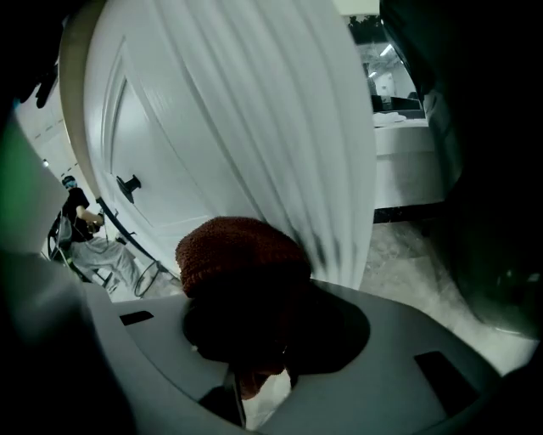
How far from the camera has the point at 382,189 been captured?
438 millimetres

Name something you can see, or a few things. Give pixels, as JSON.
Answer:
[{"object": "brown cloth", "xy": [242, 256]}, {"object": "white sink cabinet", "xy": [280, 127]}]

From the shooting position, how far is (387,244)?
18.36 inches

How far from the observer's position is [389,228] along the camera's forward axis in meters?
0.50

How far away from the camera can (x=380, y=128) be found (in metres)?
0.31

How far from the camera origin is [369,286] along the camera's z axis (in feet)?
1.34
